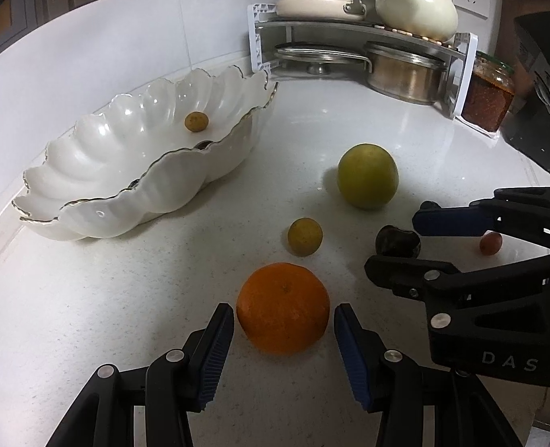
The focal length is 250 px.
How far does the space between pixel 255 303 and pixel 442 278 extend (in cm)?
8.0

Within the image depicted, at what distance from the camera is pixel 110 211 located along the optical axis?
12.1 cm

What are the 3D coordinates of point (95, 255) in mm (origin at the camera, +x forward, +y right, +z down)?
(169, -153, 23)

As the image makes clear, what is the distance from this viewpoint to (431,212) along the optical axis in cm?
13.9

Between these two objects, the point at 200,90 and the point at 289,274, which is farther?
the point at 200,90

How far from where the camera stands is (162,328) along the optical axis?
0.420 feet

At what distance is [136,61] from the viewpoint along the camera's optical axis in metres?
0.293

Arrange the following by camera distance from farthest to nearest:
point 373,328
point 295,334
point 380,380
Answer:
point 373,328 > point 295,334 > point 380,380

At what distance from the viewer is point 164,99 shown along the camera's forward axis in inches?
11.52

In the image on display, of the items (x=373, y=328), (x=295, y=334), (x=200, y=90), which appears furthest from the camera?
(x=200, y=90)

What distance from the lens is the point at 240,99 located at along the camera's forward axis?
0.833 ft

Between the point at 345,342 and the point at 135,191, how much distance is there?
0.130m

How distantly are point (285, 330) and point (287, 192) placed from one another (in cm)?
12.5

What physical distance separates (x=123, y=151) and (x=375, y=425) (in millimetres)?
366

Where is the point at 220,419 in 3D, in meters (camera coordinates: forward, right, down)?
(0.093, -0.029, 0.097)

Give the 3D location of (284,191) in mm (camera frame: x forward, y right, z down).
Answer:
(200, 8, -26)

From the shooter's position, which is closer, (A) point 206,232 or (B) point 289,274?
(B) point 289,274

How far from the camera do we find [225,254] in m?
0.162

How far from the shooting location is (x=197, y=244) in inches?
6.68

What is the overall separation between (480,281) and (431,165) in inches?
8.06

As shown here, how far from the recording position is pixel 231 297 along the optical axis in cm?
14.1

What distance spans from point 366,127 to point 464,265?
20.6 centimetres

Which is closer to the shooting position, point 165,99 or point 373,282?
point 373,282
